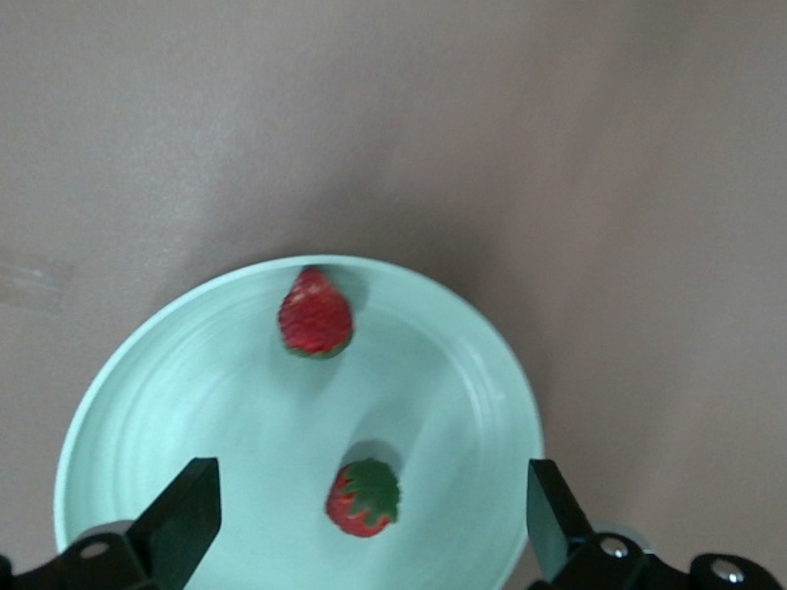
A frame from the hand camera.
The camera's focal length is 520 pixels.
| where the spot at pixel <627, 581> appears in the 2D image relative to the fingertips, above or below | below |
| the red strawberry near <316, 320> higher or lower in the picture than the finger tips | higher |
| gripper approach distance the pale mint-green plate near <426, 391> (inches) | 3 |
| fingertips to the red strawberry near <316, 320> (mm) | 64 |
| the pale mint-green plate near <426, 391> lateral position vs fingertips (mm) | 18 to the right |
